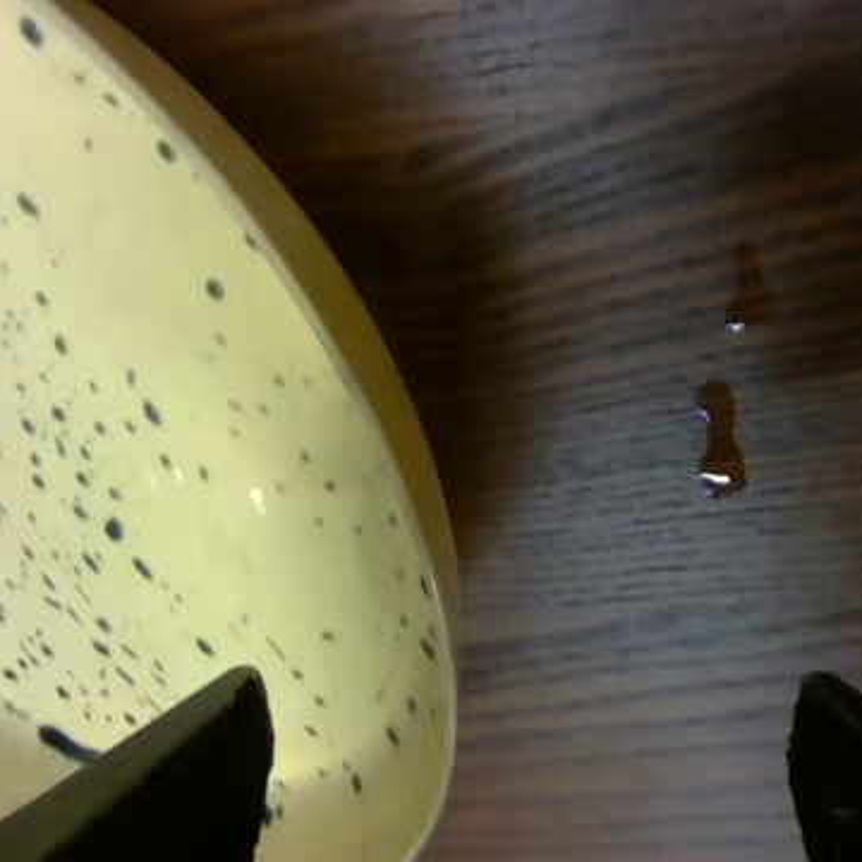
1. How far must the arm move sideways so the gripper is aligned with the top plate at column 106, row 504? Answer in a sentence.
The lateral shift required before the jaws line up with the top plate at column 106, row 504 is 7.7 centimetres left.
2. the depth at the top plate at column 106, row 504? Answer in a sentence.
The photo places the top plate at column 106, row 504 at a depth of 14.0 centimetres.
